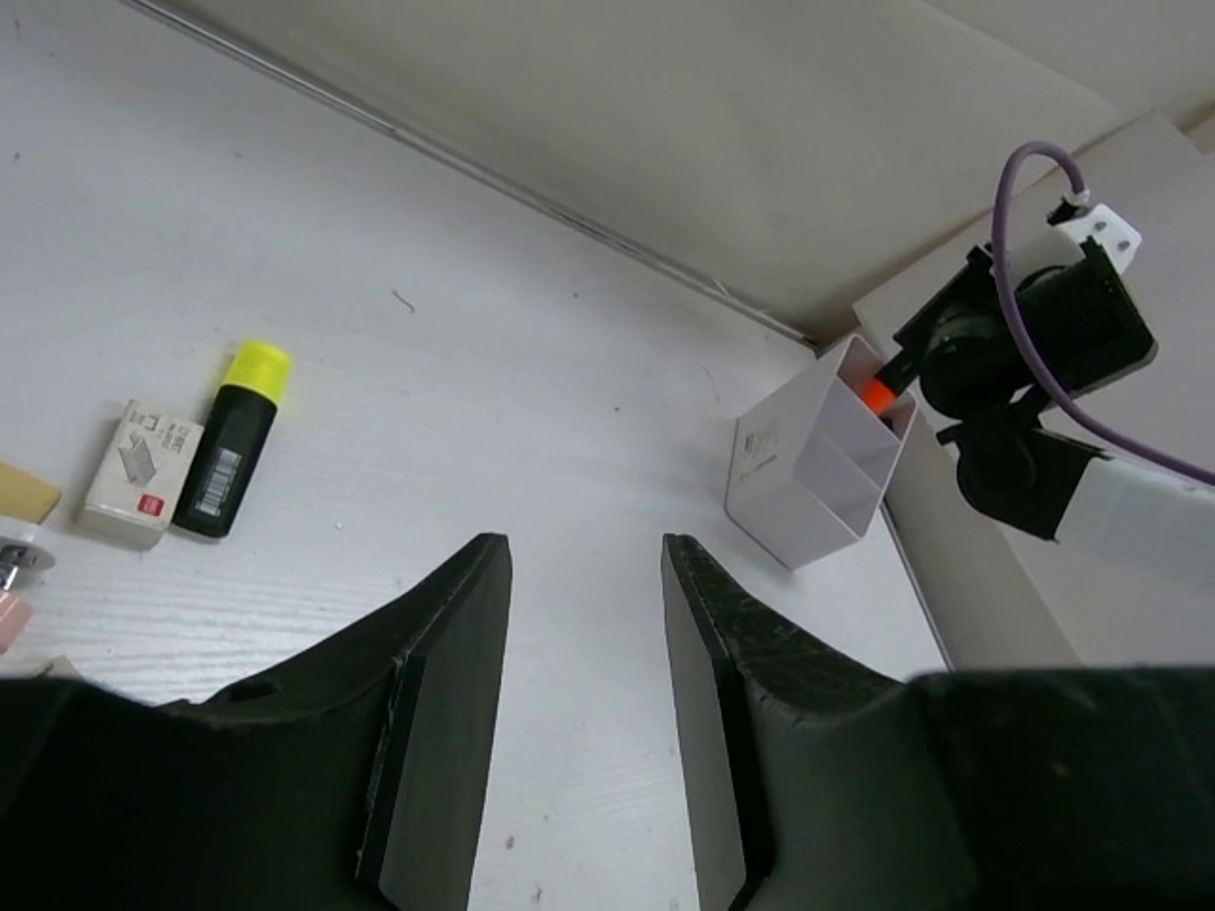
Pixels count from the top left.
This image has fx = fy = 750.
Guess how far the small white boxed eraser located at (147, 475) is from the lens. Answer in millimeters. No need to be exact. -> 302
How big is the small white boxed eraser located at (147, 475) along its longest side in millimeters? No need to be exact. -> 58
For the yellow-capped marker located at (232, 446) and the container located at (821, 465), which is farther from the camera? -> container
width of the container located at (821, 465) in millimeters? No need to be exact. -> 156
If you stretched a string from the orange marker located at (874, 393) straight to the yellow-capped marker located at (232, 446), how long would it be in millimeters? No need to be exact. -> 511
